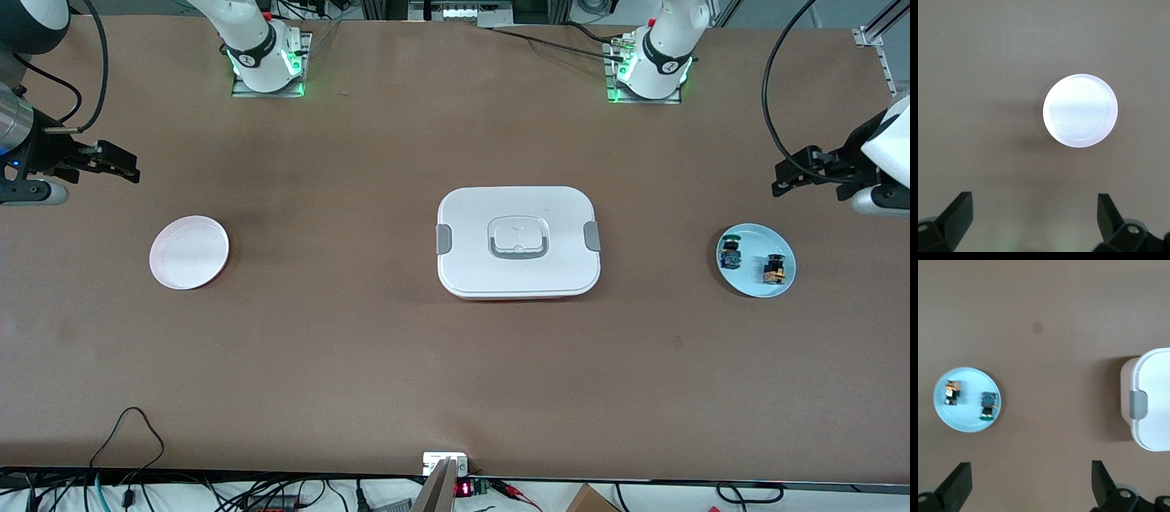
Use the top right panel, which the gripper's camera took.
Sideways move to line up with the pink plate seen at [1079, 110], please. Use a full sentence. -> The arm's lateral step to align the jaws with the pink plate seen at [1079, 110] is 8.9 centimeters to the right.
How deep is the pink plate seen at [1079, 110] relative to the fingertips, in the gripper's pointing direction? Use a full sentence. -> Projected onto the approach axis, the distance from the fingertips to the pink plate seen at [1079, 110] comes to 38.4 centimeters.
